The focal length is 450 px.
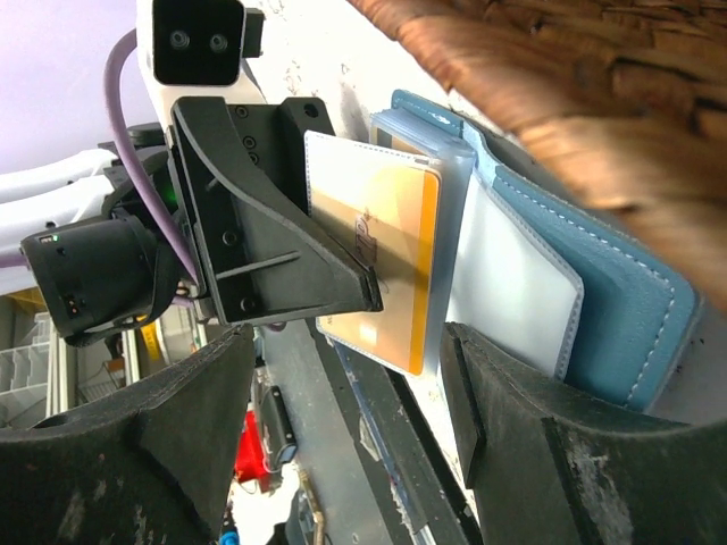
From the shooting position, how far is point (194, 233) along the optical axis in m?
0.198

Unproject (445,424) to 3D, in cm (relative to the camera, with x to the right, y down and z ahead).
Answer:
(3.9, 7.3, 21.9)

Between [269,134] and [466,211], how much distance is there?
114 mm

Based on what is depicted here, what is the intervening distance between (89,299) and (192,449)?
0.559 feet

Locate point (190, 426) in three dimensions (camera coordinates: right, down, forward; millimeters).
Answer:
(-38, 32, 95)

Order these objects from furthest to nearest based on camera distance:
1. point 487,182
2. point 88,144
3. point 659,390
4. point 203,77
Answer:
point 88,144, point 203,77, point 487,182, point 659,390

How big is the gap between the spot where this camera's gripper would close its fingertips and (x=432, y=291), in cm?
3.1

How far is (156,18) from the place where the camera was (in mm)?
189

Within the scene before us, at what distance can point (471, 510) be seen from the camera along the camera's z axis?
22.2 centimetres

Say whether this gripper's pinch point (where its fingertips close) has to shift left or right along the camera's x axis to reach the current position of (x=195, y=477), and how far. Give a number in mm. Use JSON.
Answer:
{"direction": "left", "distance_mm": 32}

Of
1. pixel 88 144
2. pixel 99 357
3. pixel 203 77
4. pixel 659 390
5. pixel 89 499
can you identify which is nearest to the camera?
pixel 89 499

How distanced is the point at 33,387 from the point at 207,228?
2.382 metres

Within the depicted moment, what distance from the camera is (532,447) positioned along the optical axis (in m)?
0.071

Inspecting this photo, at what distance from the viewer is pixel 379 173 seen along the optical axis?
14.7 cm

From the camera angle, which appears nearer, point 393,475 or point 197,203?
point 197,203

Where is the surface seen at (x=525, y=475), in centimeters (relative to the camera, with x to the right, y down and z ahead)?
(2.7, 3.4, 7.5)

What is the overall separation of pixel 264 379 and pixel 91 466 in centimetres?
81.9

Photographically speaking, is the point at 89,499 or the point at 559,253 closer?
the point at 89,499

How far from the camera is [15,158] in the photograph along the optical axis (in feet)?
2.102

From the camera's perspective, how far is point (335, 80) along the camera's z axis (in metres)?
0.259

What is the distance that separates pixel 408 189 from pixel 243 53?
0.445 feet

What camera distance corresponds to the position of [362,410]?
1.089ft

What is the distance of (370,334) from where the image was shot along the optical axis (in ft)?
0.573

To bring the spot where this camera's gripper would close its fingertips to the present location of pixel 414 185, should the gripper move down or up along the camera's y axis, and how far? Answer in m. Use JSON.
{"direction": "up", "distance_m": 0.048}

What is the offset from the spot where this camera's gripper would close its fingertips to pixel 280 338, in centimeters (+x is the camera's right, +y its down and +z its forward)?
(-11.8, 7.0, 48.3)

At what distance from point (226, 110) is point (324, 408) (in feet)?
1.117

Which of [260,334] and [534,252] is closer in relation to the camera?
[534,252]
